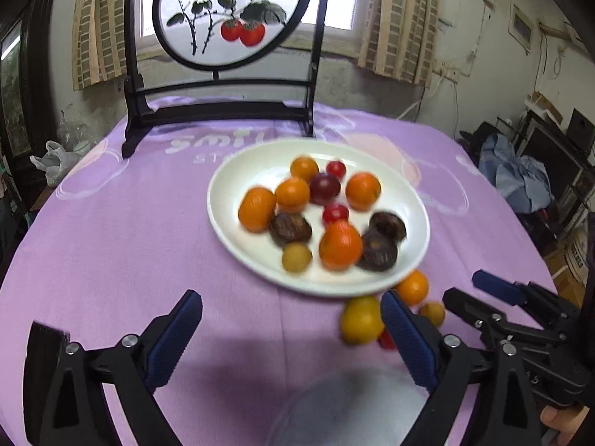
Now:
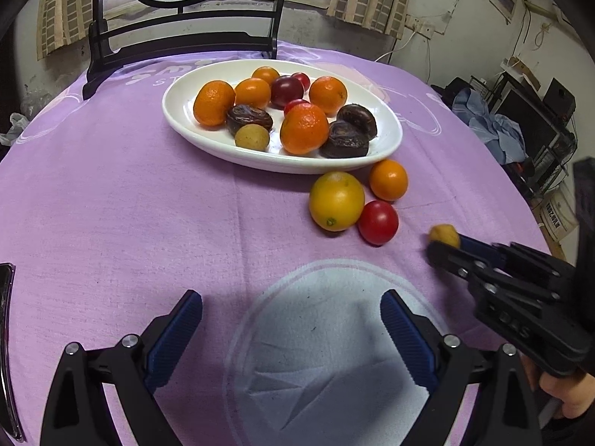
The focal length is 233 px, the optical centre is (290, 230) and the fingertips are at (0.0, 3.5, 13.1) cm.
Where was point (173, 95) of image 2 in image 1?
[216, 190]
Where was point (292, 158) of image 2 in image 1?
[329, 286]
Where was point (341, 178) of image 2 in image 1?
[369, 304]
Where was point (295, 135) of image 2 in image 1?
[332, 258]
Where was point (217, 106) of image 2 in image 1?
[260, 216]
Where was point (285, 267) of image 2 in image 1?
[318, 370]
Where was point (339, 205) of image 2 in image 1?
[365, 326]
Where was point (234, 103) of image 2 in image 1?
[276, 208]
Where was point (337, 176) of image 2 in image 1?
[366, 302]
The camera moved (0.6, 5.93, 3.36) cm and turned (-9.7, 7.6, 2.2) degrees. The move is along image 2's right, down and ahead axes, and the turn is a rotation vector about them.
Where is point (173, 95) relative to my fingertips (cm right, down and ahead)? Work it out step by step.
In image 1: (216, 190)
Lens distortion: too large to triangulate
Estimated depth ~ 19.0 cm
Right of the camera ~ -12.2 cm
Down from the camera ~ -14.0 cm
From the fingertips = (right, down, depth) - fingertips = (-12.2, -14.0, 19.0) - (0.0, 3.5, 13.1) = (-12.2, -17.5, 5.9) cm
Between the fingers? no
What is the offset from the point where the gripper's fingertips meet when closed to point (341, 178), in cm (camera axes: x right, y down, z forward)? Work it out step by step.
In image 1: (369, 304)
Lens distortion: too large to triangulate
Estimated depth ~ 14.5 cm
Right of the camera = (x - centre x) * depth / focal length = (341 - 290) * 14.5 / 233 = 3.2 cm
Down from the camera = (y - centre y) * depth / focal length = (178 - 230) * 14.5 / 233 = -3.2 cm
From the fingertips = (right, down, depth) - fingertips = (3.2, -3.2, 14.5) - (0.0, 3.5, 13.1) = (3.2, -6.7, 1.4) cm
Between the fingers? no
